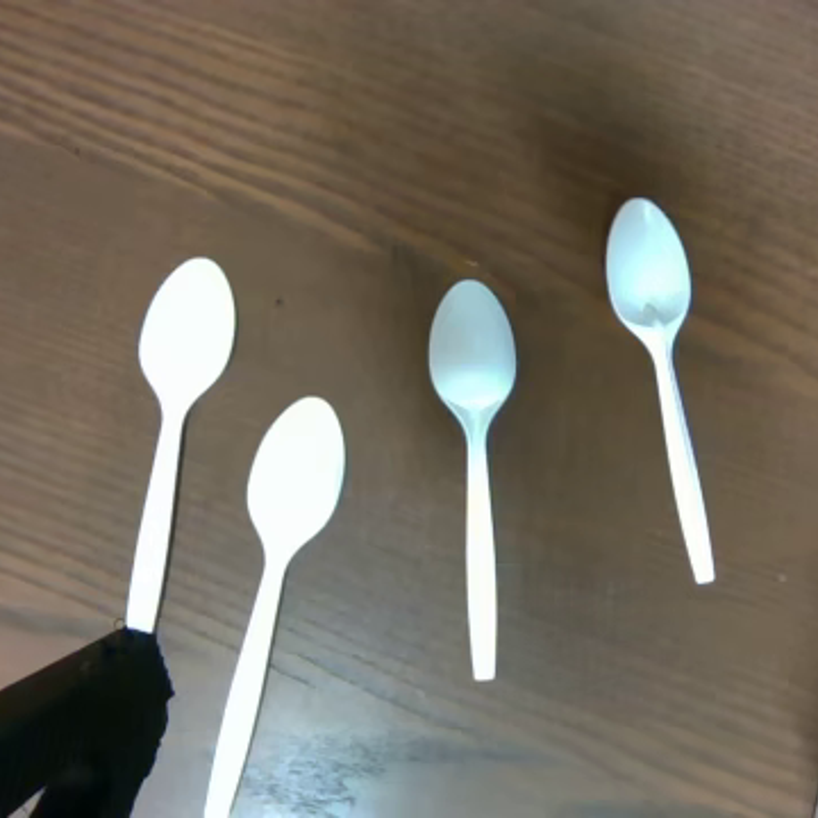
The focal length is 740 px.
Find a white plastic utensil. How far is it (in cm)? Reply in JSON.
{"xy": [469, 348], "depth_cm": 31.7}
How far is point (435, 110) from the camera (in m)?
0.339
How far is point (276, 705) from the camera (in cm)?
29.3
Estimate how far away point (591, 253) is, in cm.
33.5
